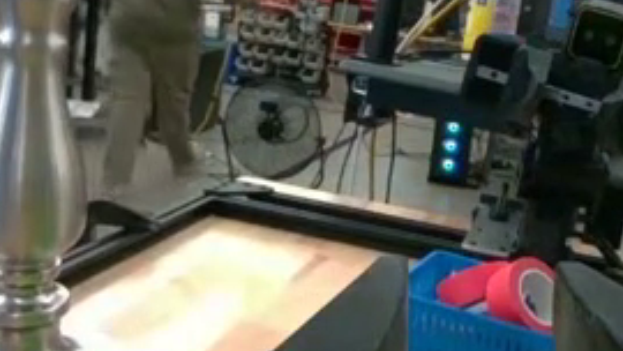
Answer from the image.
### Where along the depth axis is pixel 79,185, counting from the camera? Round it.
about 39 centimetres

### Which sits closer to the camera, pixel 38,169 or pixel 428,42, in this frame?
pixel 38,169

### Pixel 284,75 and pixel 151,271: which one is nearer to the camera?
pixel 151,271

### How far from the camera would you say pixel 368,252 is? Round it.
about 69 centimetres

